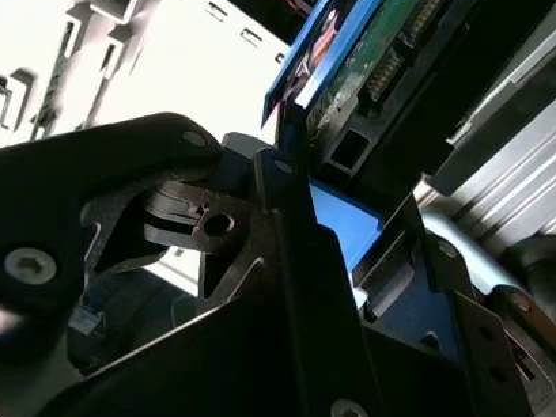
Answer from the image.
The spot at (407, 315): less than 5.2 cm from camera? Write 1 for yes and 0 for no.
0
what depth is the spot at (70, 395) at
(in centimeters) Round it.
6 cm.
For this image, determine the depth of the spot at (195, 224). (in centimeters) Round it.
11 cm.
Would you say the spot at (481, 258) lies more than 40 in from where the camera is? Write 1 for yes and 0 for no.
0
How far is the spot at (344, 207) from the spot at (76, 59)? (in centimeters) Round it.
40 cm.
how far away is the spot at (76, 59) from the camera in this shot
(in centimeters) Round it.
47 cm.
